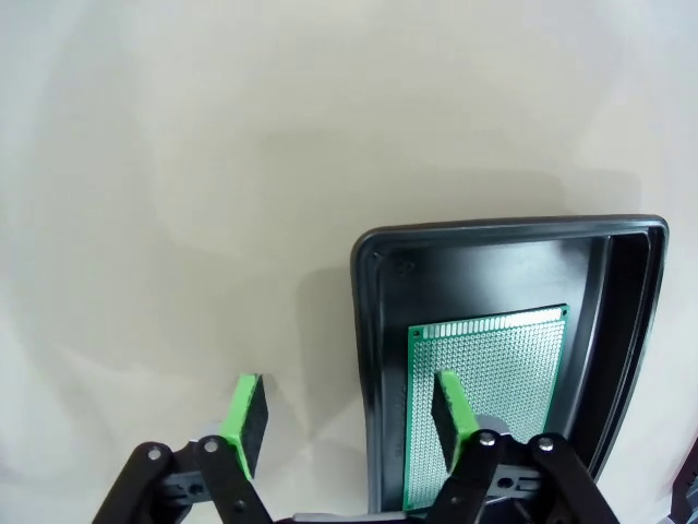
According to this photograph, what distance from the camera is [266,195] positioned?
136 millimetres

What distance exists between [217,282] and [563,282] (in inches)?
5.87

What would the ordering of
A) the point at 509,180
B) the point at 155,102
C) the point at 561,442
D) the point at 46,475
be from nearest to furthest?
1. the point at 561,442
2. the point at 155,102
3. the point at 509,180
4. the point at 46,475

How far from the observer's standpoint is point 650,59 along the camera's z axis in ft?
0.435

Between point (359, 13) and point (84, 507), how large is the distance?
307 millimetres

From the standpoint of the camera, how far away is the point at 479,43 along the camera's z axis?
12.7 cm

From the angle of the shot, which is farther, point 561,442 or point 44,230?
point 44,230

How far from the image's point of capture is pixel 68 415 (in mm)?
155

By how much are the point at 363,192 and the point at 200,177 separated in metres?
0.059

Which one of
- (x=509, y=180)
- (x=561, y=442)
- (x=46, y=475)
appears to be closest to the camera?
(x=561, y=442)

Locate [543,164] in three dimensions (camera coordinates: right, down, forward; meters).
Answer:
(0.080, -0.042, 0.144)

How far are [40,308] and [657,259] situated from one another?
27.3cm

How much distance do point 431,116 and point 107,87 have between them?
12.2 centimetres

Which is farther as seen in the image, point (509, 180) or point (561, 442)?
point (509, 180)

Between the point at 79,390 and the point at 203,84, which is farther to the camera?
the point at 79,390

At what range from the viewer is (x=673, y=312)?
0.181 m

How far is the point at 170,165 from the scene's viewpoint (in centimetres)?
12.9

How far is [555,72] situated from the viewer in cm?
13.2

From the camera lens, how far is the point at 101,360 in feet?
0.487

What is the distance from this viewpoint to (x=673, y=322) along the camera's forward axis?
7.21 inches

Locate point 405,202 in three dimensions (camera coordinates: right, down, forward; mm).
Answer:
(21, -24, 143)

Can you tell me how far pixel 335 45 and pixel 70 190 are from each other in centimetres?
11.5

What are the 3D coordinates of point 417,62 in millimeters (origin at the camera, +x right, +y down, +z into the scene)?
(24, -74, 127)
